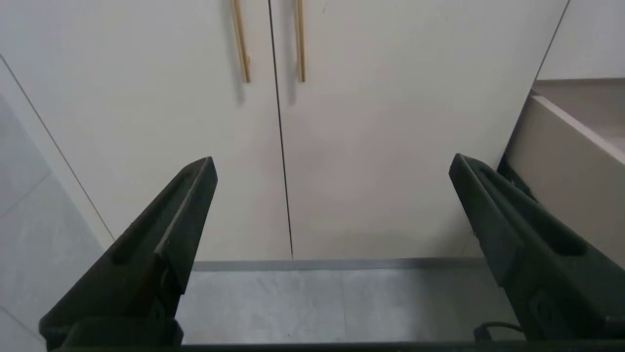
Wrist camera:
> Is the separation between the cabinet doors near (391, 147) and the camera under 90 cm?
Yep
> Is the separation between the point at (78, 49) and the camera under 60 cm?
Yep
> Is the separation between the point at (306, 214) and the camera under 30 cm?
Nope
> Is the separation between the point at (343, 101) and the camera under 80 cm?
Yep
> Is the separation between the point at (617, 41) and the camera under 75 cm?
Yep
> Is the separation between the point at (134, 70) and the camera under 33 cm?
Nope
